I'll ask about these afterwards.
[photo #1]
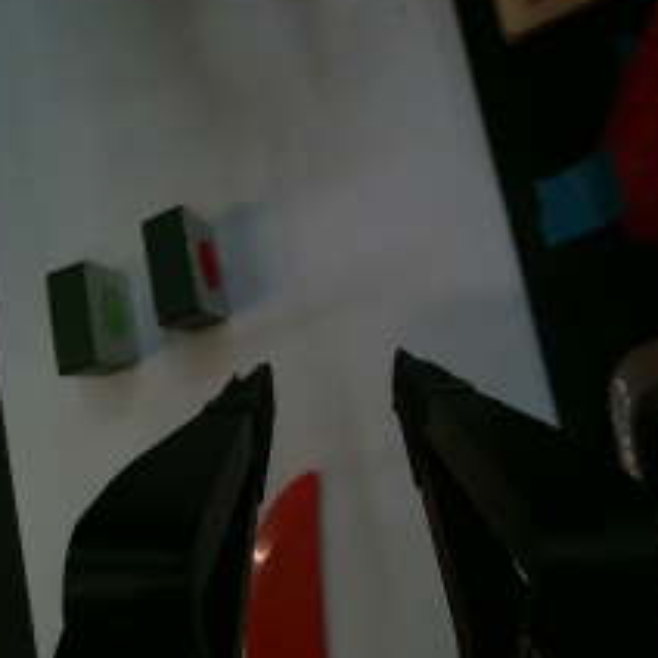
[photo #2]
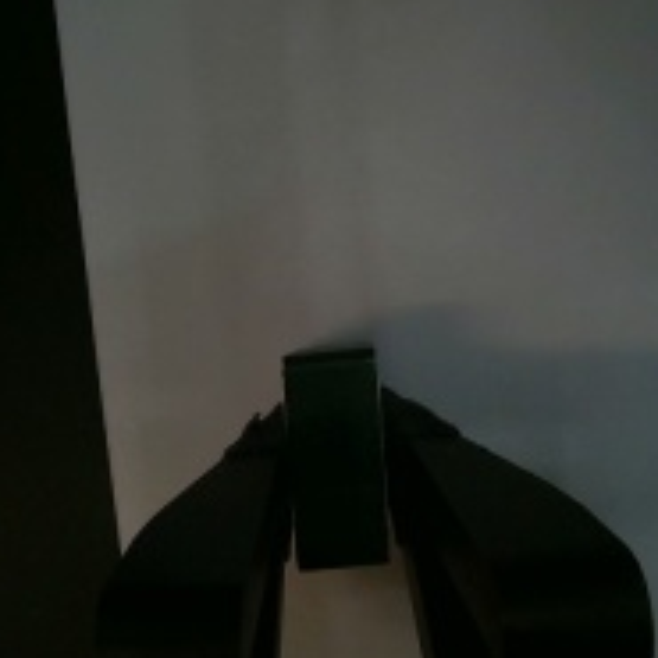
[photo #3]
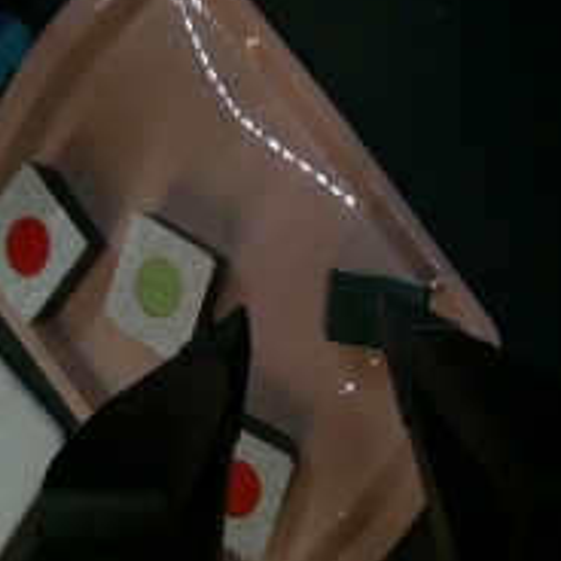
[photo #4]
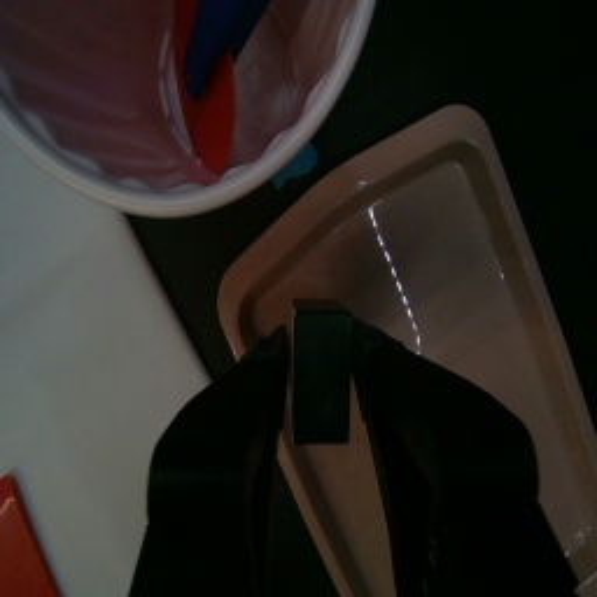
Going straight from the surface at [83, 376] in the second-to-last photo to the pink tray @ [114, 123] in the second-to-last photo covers 8.5 centimetres.
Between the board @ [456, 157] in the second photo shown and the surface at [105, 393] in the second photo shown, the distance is 11.9 centimetres.
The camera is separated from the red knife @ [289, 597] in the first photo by 22.6 centimetres.
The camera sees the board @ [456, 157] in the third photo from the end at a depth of 15.2 centimetres.
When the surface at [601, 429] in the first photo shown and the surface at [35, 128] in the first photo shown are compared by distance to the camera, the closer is the surface at [601, 429] in the first photo shown.
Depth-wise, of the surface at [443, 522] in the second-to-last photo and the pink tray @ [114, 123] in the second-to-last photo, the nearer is the surface at [443, 522] in the second-to-last photo.
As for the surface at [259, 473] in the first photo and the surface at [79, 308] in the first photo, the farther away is the surface at [79, 308] in the first photo.
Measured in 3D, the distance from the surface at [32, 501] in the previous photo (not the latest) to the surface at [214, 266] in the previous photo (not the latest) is 12.1 centimetres.
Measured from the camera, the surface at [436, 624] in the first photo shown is 21.7 centimetres away.
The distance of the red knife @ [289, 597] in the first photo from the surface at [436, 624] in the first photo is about 6.7 centimetres.
